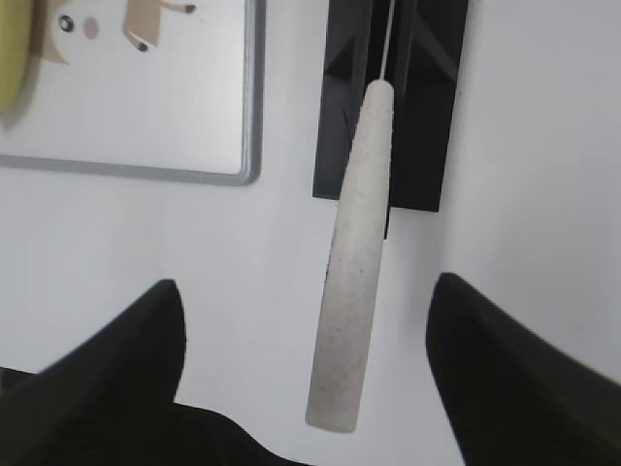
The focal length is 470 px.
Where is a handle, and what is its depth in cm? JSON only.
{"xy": [354, 273], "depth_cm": 16.6}
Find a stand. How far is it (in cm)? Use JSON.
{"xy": [427, 116], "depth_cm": 28.2}
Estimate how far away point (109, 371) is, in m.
0.079
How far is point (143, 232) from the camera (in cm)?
33.1
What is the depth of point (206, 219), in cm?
32.2
